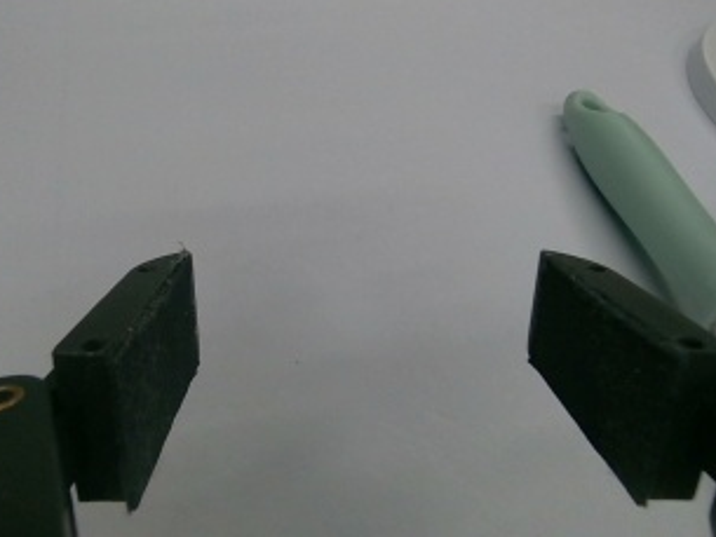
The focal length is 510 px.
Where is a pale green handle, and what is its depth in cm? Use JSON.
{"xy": [660, 226], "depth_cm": 16.8}
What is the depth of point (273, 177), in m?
0.199
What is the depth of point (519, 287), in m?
0.173
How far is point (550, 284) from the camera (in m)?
0.095
